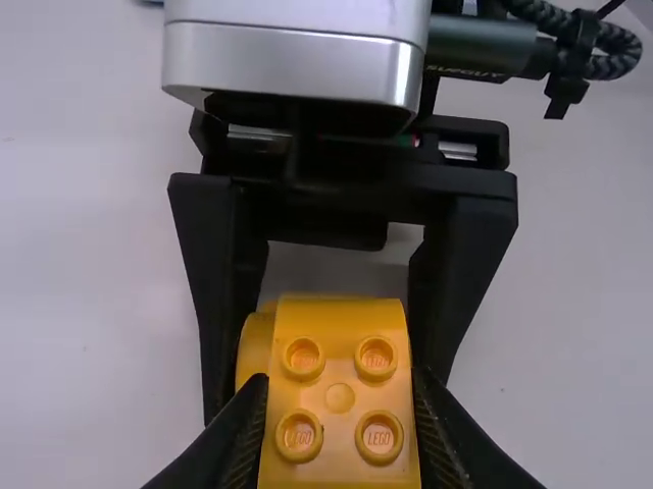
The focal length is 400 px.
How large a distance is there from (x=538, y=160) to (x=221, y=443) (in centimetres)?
23.8

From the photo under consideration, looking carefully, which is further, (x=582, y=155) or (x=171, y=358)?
(x=582, y=155)

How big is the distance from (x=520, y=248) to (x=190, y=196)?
0.156m

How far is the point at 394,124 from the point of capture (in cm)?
8.5

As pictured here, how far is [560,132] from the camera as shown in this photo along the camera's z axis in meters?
0.253

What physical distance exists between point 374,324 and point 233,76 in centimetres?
6.2

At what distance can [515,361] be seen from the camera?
0.522 ft

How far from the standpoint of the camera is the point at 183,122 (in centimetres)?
24.9

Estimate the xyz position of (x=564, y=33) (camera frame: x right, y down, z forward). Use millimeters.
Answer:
(55, -52, 95)

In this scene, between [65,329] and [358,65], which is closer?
[358,65]

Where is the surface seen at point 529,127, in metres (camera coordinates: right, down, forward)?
(0.125, -0.078, 0.255)

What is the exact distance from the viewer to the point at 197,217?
11.7 centimetres

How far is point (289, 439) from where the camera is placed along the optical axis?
8.1 cm

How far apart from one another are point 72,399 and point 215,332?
73 millimetres

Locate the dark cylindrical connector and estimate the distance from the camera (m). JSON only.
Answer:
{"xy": [489, 46], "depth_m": 0.087}

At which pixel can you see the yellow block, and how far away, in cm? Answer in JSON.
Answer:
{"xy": [339, 393], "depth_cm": 8.6}

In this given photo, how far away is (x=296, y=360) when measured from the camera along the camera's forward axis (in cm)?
9.1

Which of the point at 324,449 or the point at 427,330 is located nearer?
the point at 324,449

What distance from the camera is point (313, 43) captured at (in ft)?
0.206
